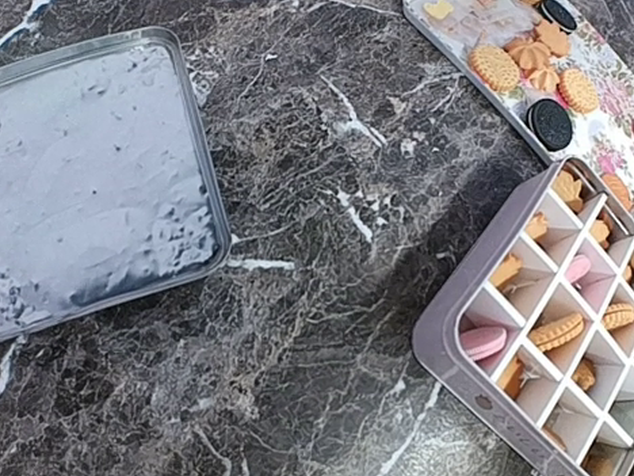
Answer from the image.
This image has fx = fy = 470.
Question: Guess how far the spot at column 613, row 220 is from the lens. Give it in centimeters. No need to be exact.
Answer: Depth: 31 centimeters.

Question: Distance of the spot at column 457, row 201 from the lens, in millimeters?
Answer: About 328 millimeters.

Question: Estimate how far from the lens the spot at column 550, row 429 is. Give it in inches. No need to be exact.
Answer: 11 inches.

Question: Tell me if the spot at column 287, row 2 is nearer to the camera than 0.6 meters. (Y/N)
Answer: Y

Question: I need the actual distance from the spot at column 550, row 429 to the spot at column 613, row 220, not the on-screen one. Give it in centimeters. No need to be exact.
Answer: Best guess: 17 centimeters.

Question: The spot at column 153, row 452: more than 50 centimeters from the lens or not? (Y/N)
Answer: N

